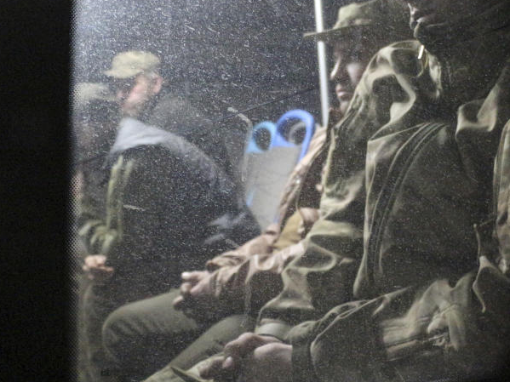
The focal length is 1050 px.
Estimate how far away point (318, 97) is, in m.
1.670
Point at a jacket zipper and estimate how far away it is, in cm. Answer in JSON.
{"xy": [394, 185], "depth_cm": 171.6}
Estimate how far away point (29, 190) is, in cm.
153.0
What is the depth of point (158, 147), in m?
1.603
